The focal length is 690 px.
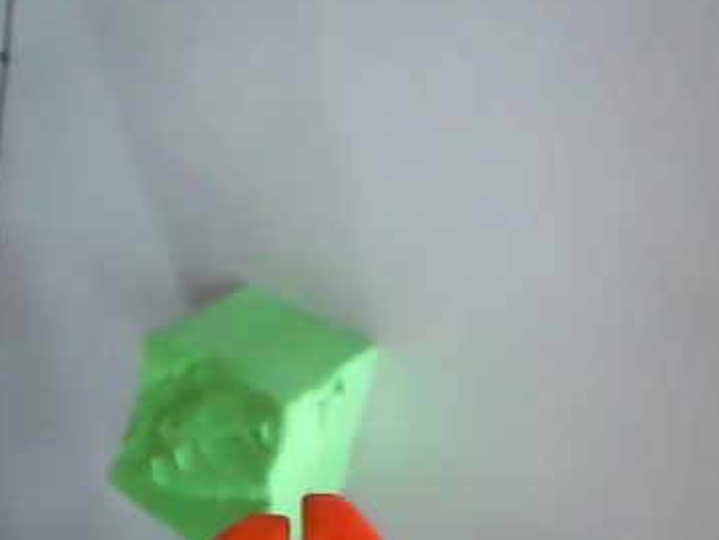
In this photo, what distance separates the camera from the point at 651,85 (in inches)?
3.21

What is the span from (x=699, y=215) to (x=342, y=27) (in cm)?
5.4

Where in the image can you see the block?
(242, 416)

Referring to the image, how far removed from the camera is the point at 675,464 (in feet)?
0.31

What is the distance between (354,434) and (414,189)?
0.05 meters

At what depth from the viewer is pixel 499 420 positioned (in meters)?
0.11

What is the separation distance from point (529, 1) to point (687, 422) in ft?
0.18

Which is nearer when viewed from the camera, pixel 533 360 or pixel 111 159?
pixel 533 360

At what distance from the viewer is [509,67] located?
9.0 cm

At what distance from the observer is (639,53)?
81mm

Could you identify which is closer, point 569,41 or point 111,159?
point 569,41

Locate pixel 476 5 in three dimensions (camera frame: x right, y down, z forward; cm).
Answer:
(1.5, -3.4, 9.0)

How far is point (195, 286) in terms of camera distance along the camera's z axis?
140 mm

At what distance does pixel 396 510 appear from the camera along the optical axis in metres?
0.12

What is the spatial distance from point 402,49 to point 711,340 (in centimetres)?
5.3

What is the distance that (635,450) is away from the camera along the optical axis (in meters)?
0.10

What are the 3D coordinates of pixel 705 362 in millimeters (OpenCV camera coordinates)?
(40, 11, 88)

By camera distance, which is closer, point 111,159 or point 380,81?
point 380,81
